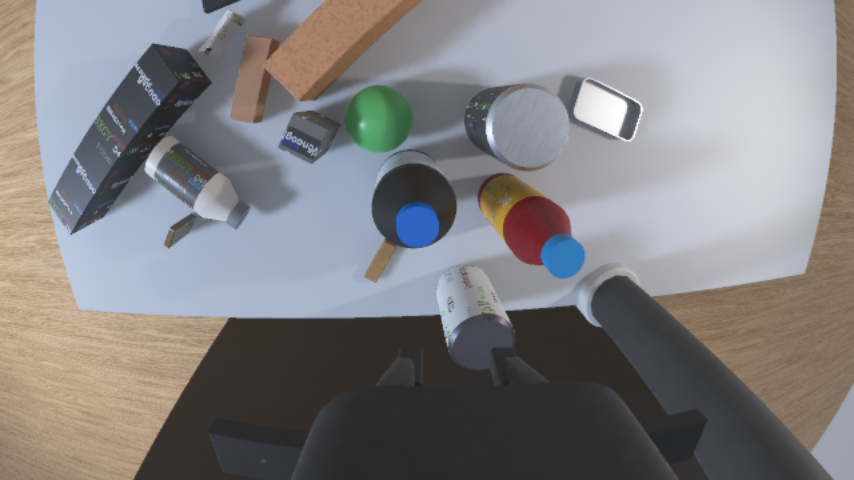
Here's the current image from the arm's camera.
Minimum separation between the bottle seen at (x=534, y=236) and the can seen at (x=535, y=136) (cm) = 2.1
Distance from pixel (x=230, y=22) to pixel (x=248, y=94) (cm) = 8.0
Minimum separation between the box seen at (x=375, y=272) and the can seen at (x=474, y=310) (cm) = 6.4
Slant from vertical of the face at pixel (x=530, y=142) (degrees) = 90
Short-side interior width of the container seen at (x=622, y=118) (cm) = 4.8
